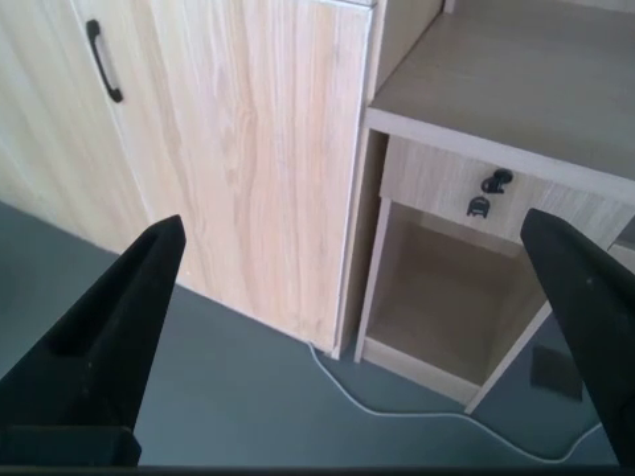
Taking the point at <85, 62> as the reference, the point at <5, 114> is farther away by twenty-two centimetres.
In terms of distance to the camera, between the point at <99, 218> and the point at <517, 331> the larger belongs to the point at <99, 218>.
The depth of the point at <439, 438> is ninety-seven centimetres.
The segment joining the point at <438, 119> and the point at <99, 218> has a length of eighty-seven centimetres.
